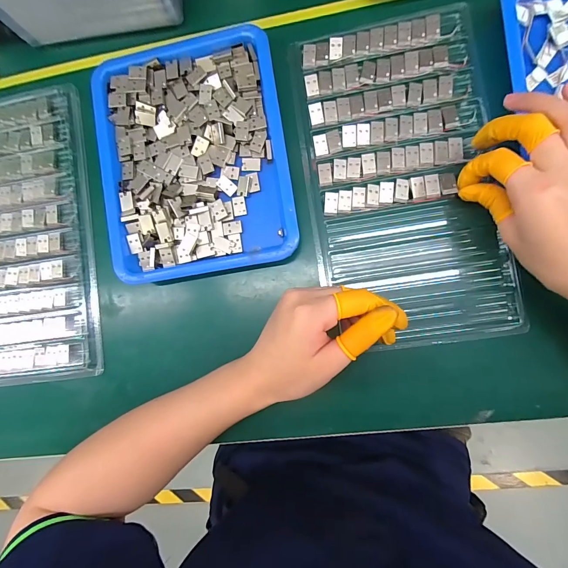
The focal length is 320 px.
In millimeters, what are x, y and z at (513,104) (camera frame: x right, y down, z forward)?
(166, -130, 235)

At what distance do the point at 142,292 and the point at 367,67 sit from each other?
299mm

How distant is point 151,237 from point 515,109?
0.307 meters

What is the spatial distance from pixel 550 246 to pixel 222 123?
0.278 m

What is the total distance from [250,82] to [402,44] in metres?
0.141

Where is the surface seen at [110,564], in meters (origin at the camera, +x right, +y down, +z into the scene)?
(-0.118, 0.190, 0.220)

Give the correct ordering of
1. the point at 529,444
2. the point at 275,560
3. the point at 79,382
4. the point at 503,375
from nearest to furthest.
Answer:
the point at 275,560 < the point at 503,375 < the point at 79,382 < the point at 529,444

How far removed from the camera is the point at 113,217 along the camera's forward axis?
0.302 m

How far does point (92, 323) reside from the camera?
321 mm

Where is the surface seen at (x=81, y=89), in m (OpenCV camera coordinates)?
(-0.210, -0.201, 0.336)

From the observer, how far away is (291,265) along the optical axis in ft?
1.001

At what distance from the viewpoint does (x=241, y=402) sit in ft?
0.821

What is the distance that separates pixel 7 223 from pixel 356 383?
384mm

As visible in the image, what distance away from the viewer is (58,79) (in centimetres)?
33.2

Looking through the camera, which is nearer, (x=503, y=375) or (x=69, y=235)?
(x=503, y=375)

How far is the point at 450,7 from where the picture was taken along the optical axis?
28.7 cm

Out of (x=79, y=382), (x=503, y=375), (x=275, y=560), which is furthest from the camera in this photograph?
(x=79, y=382)

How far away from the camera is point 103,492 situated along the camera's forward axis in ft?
0.833

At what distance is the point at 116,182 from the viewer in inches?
12.01

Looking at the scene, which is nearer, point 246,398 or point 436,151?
point 246,398

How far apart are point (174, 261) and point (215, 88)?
0.165 m

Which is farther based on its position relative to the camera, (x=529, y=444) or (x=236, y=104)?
(x=529, y=444)

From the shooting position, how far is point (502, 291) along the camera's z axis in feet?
0.897
